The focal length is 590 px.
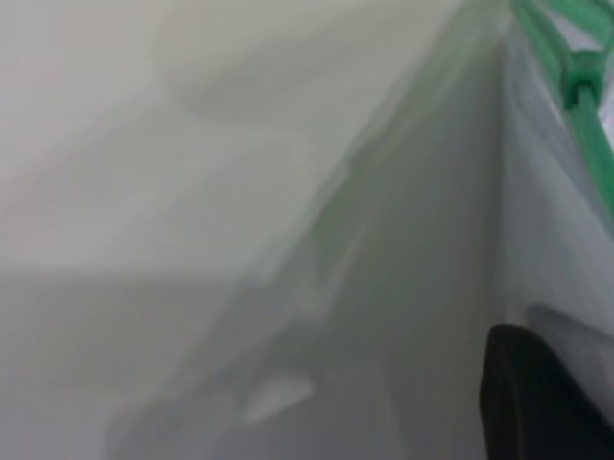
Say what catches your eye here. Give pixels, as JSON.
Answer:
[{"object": "zipper", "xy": [576, 86]}]

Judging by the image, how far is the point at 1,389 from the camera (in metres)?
0.12
